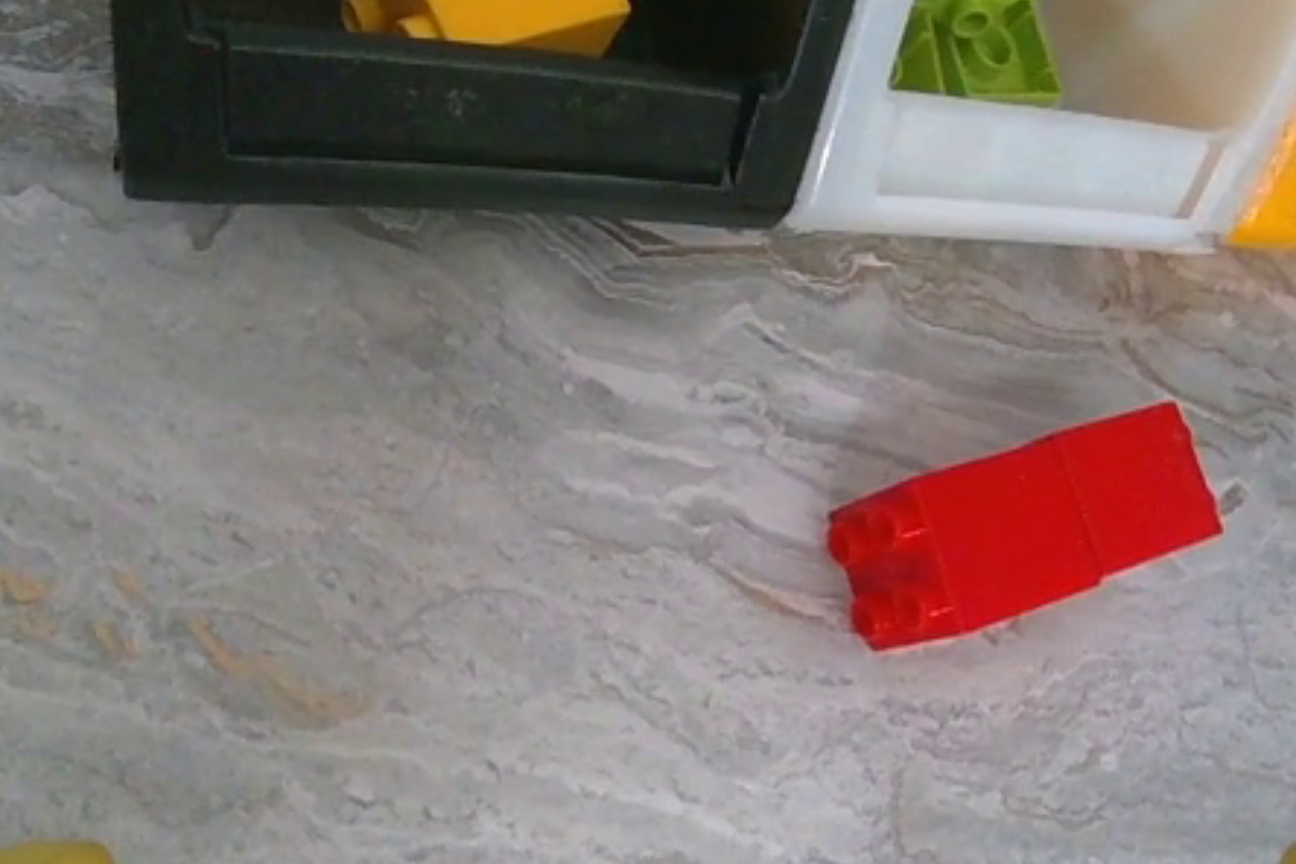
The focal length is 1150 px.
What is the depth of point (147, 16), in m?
0.163
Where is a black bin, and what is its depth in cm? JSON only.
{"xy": [459, 112], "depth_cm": 19.3}
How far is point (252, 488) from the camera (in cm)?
20.2
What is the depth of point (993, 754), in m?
0.250
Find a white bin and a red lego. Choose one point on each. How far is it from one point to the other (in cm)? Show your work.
White bin: at (1189, 68), depth ≈ 27.1 cm
Red lego: at (1026, 526), depth ≈ 23.0 cm
Gap in the image plane ≈ 11.9 cm
Depth gap = 27.1 - 23.0 = 4.1 cm
Total distance = sqrt(gap in the image plane^2 + depth gap^2) = sqrt(11.9^2 + 4.1^2) = 12.6 cm
